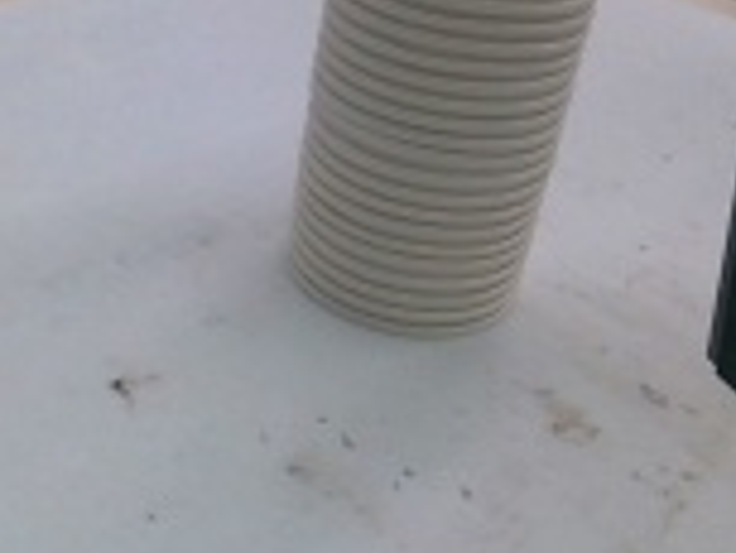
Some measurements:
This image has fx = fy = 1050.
How far are the white mat at pixel (180, 521) and the spot at pixel (521, 233) from each other? [m] Answer: approx. 0.129 metres
Relative to the camera, is the spot at pixel (392, 2) farther off than the spot at pixel (396, 343)? Answer: no
Quick one: how much further out is the spot at pixel (185, 286) than the white mat at pixel (180, 521)? [m] Answer: approx. 0.073 metres
depth from camera for the spot at pixel (218, 358)
[m] Answer: approx. 0.281 metres
Please tell me the depth of the spot at pixel (2, 430) as seen from the camera. [m] Answer: approx. 0.242 metres
